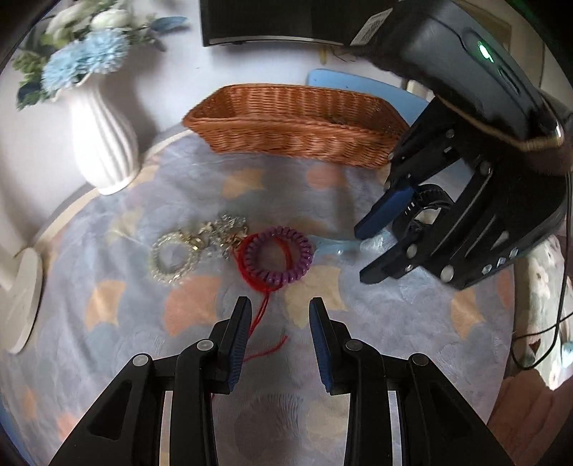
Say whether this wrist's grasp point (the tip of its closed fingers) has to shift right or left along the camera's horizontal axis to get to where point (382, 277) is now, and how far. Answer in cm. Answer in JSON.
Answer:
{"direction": "right", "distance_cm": 7.0}

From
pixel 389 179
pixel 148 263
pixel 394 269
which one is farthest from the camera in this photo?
pixel 148 263

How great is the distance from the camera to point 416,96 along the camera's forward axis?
0.351 meters

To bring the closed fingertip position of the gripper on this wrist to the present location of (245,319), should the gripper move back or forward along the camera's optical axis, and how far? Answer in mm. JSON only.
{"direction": "back", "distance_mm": 28}

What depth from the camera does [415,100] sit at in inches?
14.12

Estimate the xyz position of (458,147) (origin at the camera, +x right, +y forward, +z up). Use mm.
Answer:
(104, 90, 58)

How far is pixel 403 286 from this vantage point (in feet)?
0.539

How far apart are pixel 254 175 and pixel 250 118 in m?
0.068

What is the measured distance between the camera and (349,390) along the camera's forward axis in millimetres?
66

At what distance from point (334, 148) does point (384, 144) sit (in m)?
0.061

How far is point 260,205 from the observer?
217 millimetres

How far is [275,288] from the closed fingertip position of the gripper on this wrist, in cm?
3.2

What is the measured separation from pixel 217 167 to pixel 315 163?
123mm

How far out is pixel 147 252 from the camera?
0.597 feet

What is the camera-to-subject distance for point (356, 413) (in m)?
0.045

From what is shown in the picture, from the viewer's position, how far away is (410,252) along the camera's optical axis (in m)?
0.109

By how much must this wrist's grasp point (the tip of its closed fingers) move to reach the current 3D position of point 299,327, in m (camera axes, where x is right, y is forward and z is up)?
(0.013, 0.016, -0.023)

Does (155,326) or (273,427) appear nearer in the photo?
(273,427)

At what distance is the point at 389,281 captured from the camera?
0.168 metres

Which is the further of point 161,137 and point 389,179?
point 161,137

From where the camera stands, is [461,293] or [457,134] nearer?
[457,134]

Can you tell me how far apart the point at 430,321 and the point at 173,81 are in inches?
19.45

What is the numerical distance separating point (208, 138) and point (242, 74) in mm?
275

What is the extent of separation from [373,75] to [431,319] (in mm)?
1185

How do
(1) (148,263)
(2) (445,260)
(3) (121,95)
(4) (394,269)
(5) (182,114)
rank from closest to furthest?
(2) (445,260), (4) (394,269), (1) (148,263), (3) (121,95), (5) (182,114)

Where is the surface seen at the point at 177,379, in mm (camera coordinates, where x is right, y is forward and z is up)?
(-33, 55, -43)

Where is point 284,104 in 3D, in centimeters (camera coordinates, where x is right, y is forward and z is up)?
(0.5, 33.2, 24.5)
